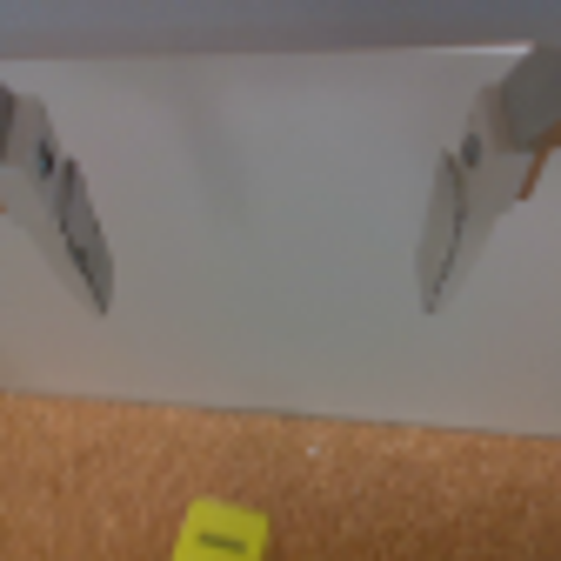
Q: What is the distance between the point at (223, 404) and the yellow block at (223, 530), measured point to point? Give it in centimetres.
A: I'd say 11.6 centimetres.
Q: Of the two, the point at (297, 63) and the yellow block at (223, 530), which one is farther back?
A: The yellow block at (223, 530) sits farther back.
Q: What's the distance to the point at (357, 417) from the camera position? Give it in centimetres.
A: 39.6 centimetres.
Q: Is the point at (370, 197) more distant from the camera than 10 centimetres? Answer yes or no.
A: yes
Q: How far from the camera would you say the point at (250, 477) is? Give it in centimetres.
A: Around 37.9 centimetres.
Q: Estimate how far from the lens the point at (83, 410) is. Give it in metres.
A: I'd estimate 0.403 metres.
